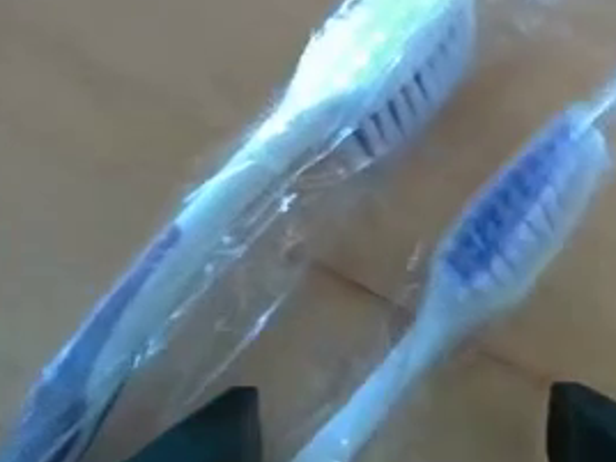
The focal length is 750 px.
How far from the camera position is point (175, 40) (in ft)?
0.368

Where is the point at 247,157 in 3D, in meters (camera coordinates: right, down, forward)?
(-0.008, -0.010, 0.107)

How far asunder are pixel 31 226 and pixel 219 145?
29 mm

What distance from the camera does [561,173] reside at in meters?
0.105

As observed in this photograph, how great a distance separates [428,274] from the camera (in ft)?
0.362

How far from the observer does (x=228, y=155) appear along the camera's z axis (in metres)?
0.110

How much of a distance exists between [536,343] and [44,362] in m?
0.073

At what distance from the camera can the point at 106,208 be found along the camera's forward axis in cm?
11.1

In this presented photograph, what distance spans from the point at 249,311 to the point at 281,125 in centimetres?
2.8

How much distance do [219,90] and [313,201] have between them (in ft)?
0.070

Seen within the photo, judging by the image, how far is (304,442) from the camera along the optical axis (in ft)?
0.352

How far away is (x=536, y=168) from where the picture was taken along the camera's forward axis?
0.345 feet

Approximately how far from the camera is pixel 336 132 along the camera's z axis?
10.7cm

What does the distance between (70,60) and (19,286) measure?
0.109 ft

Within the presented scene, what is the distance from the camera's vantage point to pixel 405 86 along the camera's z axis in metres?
0.106

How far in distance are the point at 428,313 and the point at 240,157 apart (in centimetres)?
3.5

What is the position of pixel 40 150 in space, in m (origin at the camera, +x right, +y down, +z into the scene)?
(-0.038, -0.011, 0.110)

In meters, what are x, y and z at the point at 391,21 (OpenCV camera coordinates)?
(0.012, -0.029, 0.107)
